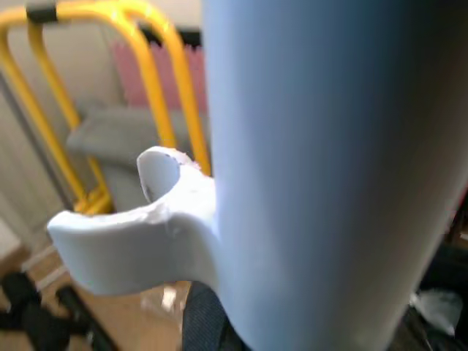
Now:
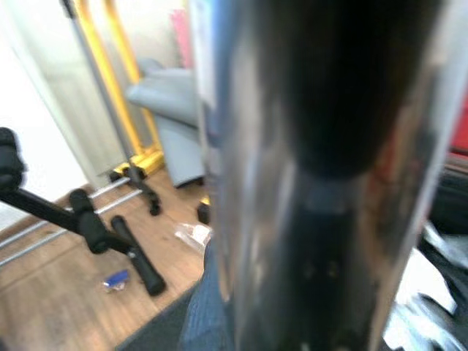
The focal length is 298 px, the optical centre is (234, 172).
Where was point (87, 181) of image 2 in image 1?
[18, 241]
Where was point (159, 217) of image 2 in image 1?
hidden
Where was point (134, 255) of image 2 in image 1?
[92, 336]
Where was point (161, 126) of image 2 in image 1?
[110, 175]
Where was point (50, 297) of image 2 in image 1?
out of view
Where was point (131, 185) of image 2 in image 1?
hidden
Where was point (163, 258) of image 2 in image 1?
[127, 332]
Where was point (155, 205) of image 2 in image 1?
hidden
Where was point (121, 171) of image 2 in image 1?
hidden
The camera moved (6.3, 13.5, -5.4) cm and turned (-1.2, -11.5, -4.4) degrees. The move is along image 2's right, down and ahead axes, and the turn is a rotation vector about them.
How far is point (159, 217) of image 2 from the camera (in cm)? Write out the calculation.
In image 1: hidden, so can't triangulate
Estimated depth ~ 104.6 cm
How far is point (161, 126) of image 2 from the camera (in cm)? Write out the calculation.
In image 1: (110, 175)
Lens distortion: small
Without the rotation = (110, 175) rotated by (1.2, 11.5, 4.4) degrees = (176, 162)
Parallax in y = 162 - 126 = 36 px
Pixels from centre = 162 - 172 = -10 px
Depth = (focal length * move down - pixels from centre * move ahead) / parallax = (298 * 13.5 - (-10) * (-5.4)) / 36 = (4023 - 54) / 36 = 3969 / 36 = 110.2 cm
